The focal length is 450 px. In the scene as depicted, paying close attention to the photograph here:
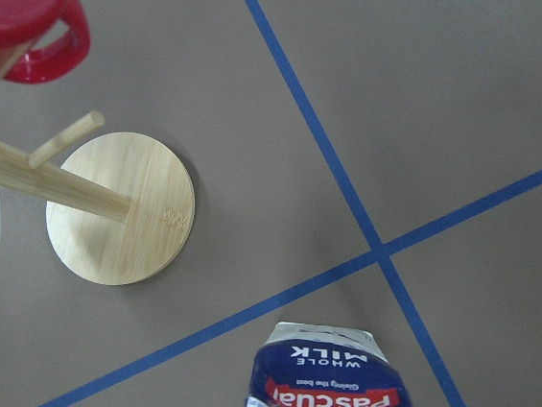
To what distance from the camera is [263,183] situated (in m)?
0.364

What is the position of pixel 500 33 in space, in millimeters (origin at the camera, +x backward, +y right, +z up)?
(-364, 184, 137)

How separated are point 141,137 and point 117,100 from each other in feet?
0.162

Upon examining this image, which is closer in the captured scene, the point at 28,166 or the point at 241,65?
the point at 28,166

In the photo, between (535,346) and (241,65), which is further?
(241,65)

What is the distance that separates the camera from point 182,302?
35.6 cm

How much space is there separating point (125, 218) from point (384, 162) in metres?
0.212

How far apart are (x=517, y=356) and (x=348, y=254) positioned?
5.52 inches

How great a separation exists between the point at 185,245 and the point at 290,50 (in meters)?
0.185

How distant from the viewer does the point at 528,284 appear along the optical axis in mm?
333

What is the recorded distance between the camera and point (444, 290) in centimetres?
33.8

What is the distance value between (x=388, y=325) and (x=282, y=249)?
0.099 metres

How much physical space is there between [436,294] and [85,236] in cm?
28.0

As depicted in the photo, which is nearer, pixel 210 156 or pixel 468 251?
pixel 468 251

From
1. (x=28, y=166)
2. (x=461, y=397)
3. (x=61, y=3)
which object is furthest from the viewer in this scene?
(x=461, y=397)

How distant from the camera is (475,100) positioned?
35.8 cm

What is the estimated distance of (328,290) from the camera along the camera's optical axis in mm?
347

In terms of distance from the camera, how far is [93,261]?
1.169ft

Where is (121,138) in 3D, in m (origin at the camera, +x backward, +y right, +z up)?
(-0.369, -0.125, 0.054)

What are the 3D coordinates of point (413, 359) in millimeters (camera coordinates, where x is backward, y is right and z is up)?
(-333, 106, -116)

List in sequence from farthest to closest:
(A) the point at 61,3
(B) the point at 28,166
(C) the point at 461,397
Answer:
(C) the point at 461,397, (B) the point at 28,166, (A) the point at 61,3

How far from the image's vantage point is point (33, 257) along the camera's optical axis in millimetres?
375

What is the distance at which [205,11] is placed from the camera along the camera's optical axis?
393 mm
